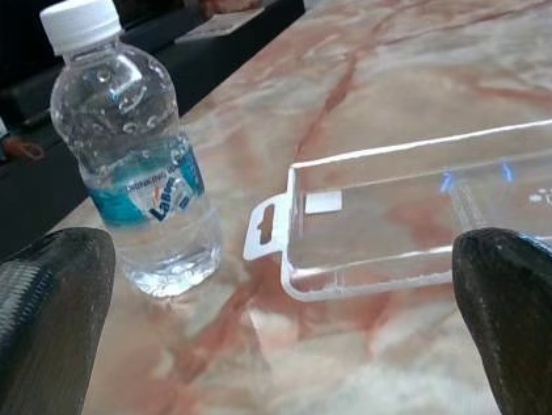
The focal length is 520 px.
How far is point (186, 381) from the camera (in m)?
0.197
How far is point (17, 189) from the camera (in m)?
0.904
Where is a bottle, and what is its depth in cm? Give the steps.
Pixel: (114, 100)
Opposite edges: (79, 162), (179, 128)
Size in pixels = sqrt((179 - 79)^2 + (162 - 128)^2) = 106 px
Real size ≈ 4.4 cm
Distance = focal length * real size / size in pixels = 520 * 4.4 / 106 = 21.6 cm
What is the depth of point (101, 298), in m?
0.099
